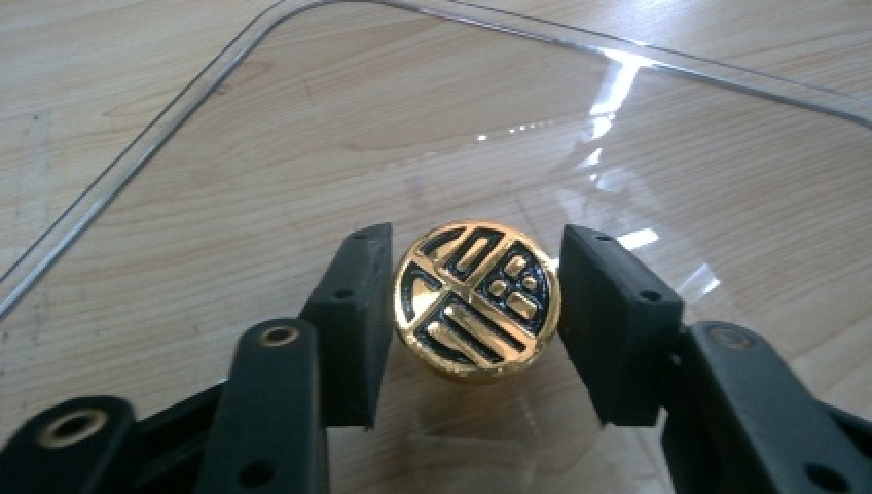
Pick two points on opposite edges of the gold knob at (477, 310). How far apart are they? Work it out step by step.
True size ≈ 3.0 cm
Edge pixels: (477, 223), (477, 377)
Size in the image = 377 - 223 = 154 px
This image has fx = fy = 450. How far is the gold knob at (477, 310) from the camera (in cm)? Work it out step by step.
Depth = focal length * true size / size in the image = 450 * 3.0 / 154 = 8.8 cm
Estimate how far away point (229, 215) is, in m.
0.135
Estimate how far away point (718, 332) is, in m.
0.067
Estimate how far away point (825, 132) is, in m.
0.144
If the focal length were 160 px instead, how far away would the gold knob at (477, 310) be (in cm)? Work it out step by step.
Depth = focal length * true size / size in the image = 160 * 3.0 / 154 = 3.1 cm
